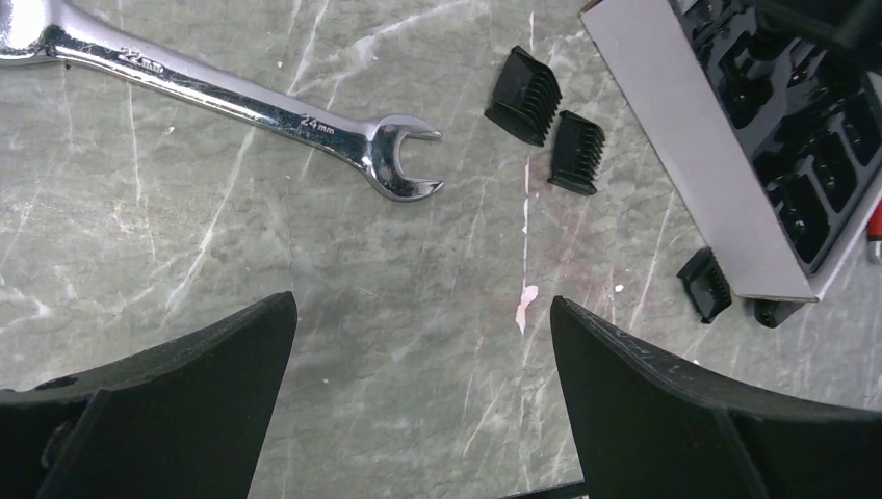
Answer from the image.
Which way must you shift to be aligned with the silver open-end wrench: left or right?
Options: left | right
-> left
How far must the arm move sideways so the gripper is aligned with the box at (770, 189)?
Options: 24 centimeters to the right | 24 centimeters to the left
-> 24 centimeters to the right
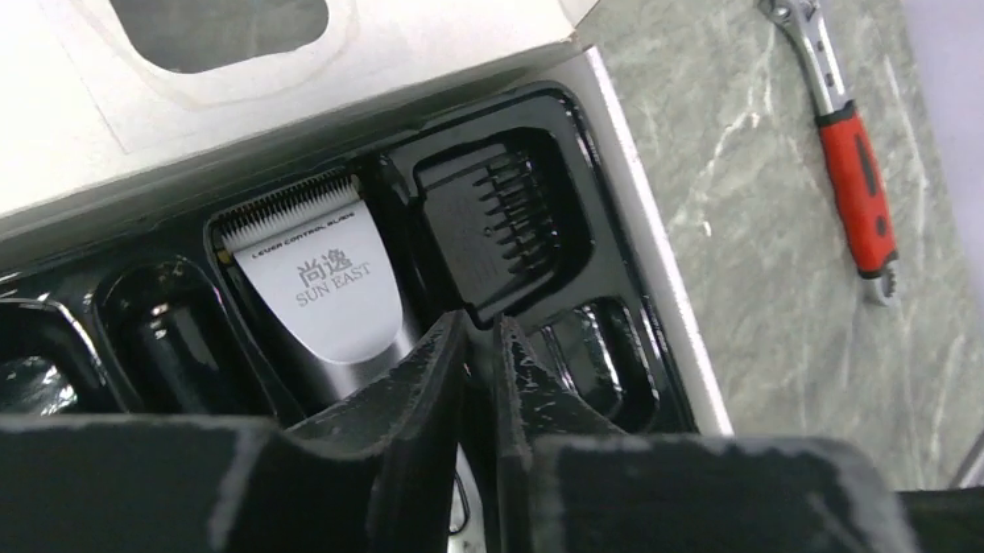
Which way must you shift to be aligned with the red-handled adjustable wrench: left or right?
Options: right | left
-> right
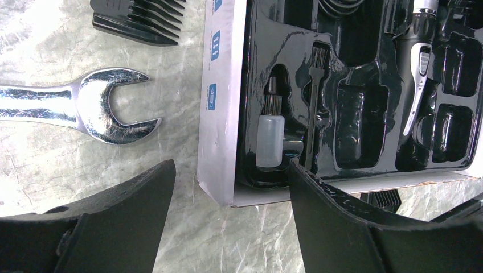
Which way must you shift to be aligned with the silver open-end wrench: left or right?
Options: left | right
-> left
